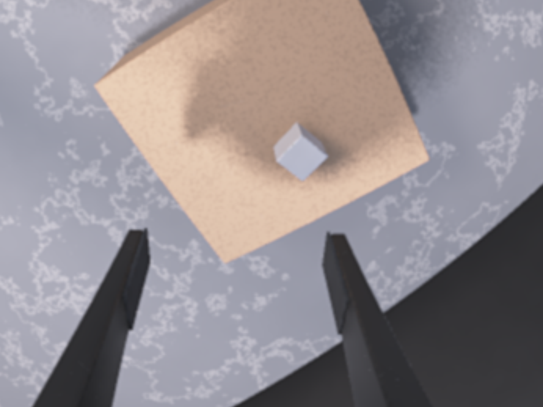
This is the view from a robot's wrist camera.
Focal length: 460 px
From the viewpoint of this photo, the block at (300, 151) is 23.5 cm away.
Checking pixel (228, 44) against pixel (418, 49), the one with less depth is pixel (228, 44).
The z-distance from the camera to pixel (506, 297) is 62.0 cm.
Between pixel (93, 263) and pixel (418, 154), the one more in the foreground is pixel (418, 154).
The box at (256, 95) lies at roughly 23.8 cm from the camera.
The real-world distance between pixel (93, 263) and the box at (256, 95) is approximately 22.8 cm.
